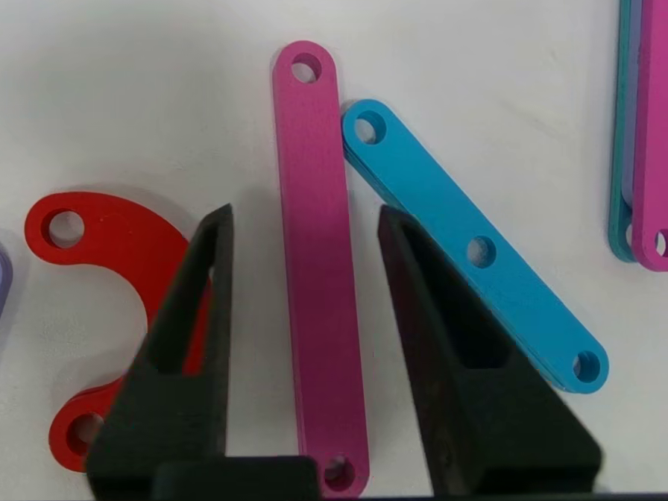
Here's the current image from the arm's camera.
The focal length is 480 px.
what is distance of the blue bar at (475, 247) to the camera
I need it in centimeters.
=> 15.7 cm
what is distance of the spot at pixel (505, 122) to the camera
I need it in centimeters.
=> 16.9 cm
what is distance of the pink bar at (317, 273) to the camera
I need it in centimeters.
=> 13.5 cm
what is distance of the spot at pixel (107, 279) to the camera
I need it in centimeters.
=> 12.1 cm
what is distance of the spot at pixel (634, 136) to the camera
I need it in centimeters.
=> 17.4 cm
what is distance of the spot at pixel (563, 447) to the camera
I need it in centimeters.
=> 7.2 cm
